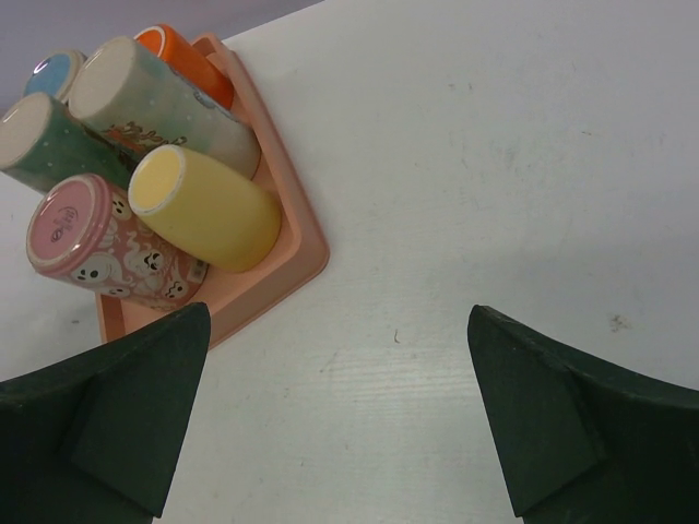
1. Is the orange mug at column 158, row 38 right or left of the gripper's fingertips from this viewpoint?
left
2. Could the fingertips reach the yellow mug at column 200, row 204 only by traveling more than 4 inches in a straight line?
Yes.
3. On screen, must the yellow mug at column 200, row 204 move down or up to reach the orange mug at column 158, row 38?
up
